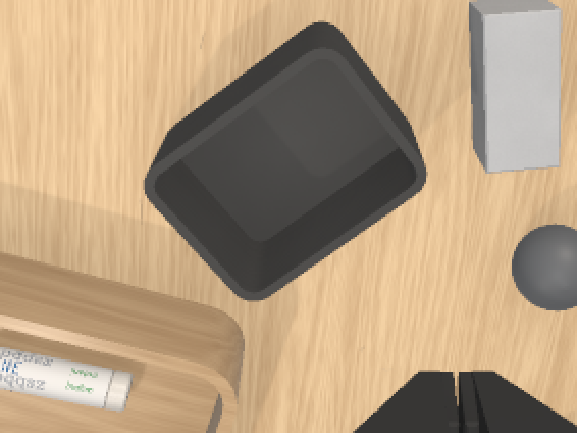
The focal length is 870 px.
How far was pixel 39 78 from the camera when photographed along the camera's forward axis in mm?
384

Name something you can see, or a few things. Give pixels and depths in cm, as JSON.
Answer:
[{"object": "ball", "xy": [555, 266], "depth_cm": 37.3}, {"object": "marker", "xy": [39, 374], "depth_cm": 42.0}, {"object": "bin", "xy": [286, 164], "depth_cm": 39.3}, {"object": "block", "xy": [516, 82], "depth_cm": 34.3}]

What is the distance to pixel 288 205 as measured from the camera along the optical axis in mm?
401

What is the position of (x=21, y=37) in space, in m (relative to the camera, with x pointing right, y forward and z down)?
(-0.112, 0.377, -0.076)

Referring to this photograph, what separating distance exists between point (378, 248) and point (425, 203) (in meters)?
0.03

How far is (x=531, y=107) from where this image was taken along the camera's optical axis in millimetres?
347

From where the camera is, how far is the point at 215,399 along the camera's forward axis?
44.4 centimetres

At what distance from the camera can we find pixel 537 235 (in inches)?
15.12

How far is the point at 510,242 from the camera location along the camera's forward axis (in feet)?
1.34

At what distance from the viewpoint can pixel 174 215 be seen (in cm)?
35.1

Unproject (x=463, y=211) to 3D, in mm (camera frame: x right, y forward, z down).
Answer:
(83, 404, -2)

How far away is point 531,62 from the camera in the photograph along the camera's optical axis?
0.34 metres
